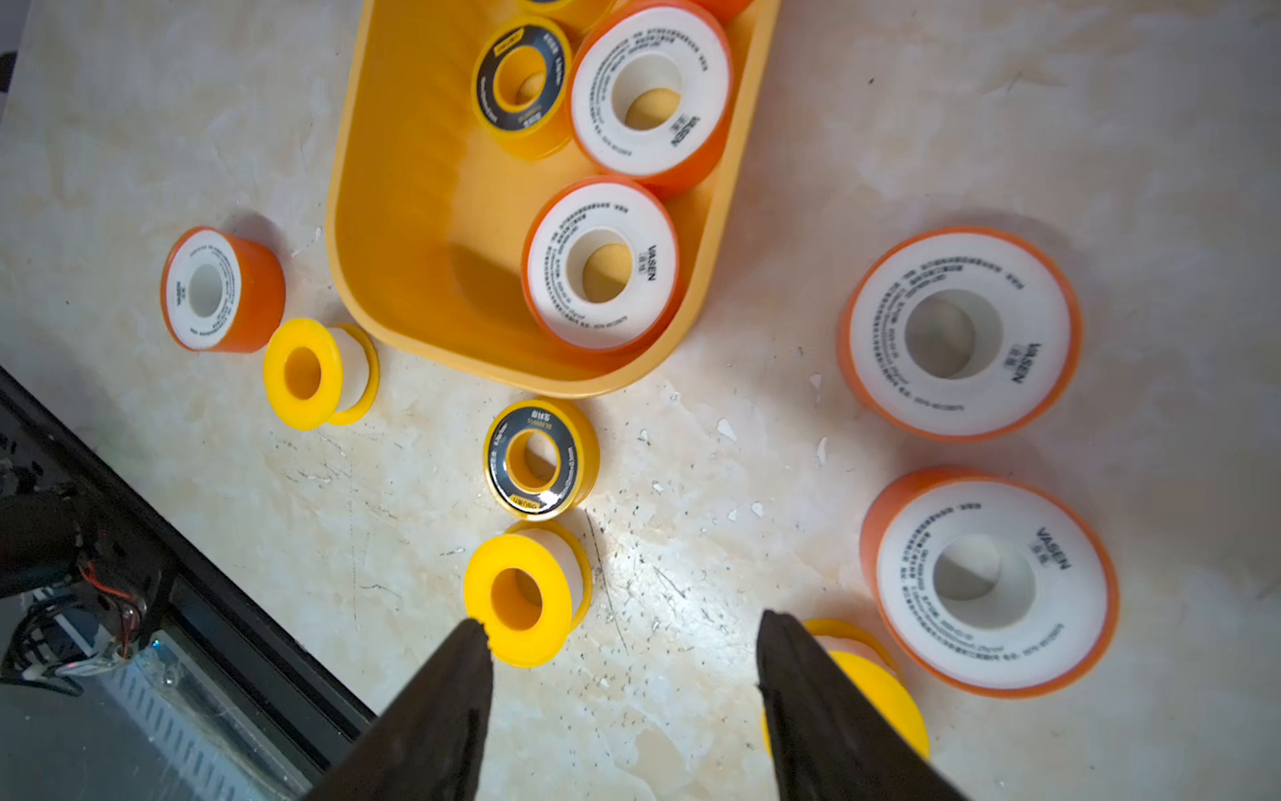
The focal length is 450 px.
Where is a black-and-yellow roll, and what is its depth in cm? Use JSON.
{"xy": [536, 496], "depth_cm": 21.6}
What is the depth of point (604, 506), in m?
0.224
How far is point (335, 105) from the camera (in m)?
0.275
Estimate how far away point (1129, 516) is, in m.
0.165
